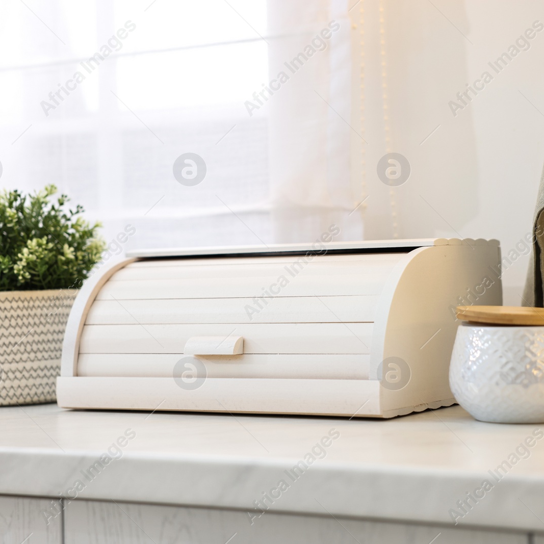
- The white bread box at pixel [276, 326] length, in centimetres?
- Around 43.3 cm.
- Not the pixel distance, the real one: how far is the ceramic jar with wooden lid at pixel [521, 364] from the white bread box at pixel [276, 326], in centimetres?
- Around 24.0 cm.
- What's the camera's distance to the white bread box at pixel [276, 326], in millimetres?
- Around 1079 mm.
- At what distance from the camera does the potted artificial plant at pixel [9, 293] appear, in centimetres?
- Around 120.7 cm.
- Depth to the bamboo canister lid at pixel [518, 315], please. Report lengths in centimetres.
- Around 99.5 cm.
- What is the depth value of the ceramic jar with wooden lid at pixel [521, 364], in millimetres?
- Around 986 mm.
